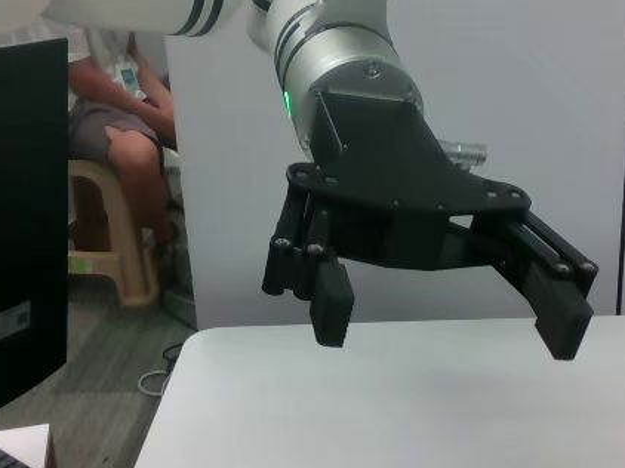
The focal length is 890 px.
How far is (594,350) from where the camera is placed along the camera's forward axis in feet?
2.34

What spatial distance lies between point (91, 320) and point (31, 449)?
1.60 metres

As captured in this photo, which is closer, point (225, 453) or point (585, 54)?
point (225, 453)

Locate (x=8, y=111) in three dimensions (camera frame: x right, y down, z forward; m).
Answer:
(-0.266, -0.107, 0.793)

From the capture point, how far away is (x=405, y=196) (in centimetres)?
34.7

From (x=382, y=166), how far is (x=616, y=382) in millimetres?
387

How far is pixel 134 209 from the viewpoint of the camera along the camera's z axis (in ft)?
8.22

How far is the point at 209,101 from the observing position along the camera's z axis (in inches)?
30.44

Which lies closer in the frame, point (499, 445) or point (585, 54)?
point (499, 445)

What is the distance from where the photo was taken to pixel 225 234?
2.704 feet

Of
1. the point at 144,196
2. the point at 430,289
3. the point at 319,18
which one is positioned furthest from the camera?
the point at 144,196

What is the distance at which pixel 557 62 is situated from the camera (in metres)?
0.74

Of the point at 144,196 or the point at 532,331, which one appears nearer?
the point at 532,331

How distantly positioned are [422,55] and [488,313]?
0.26 m

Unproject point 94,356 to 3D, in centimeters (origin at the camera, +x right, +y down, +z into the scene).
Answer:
(-57.4, 32.1, 238.3)

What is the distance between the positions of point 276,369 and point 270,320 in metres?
0.14

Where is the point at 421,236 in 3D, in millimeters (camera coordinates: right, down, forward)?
(42, 1, 348)

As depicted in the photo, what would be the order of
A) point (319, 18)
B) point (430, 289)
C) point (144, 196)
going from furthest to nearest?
point (144, 196), point (430, 289), point (319, 18)

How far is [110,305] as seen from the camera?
8.741 feet

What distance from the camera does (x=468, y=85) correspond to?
75.4 centimetres

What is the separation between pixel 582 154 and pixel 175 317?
1.92 meters

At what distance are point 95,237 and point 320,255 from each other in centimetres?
247.2

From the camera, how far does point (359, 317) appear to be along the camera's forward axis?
33.64 inches
